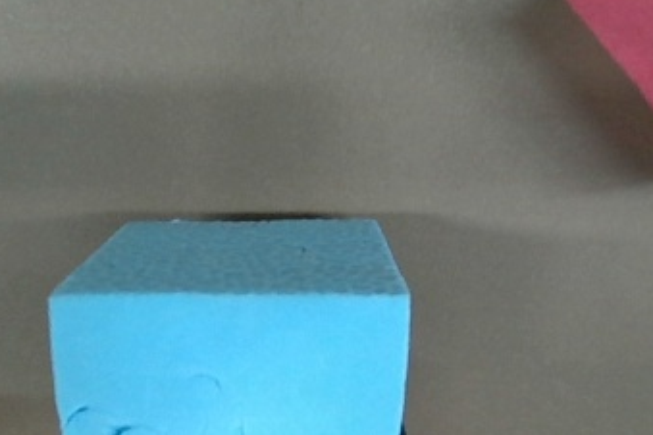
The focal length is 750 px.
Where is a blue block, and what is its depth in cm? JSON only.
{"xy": [232, 355], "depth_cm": 12.2}
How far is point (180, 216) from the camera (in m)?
0.205
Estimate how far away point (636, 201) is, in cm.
19.3
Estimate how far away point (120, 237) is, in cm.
16.5
